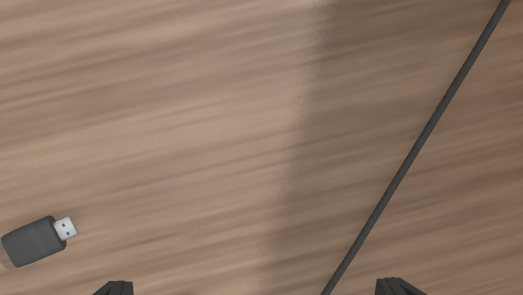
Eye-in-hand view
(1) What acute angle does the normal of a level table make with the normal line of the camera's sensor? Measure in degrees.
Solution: 14
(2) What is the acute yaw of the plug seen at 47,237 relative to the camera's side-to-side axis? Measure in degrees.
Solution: 21
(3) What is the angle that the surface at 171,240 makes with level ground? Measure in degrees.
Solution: 0
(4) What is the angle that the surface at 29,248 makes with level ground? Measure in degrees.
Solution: 0
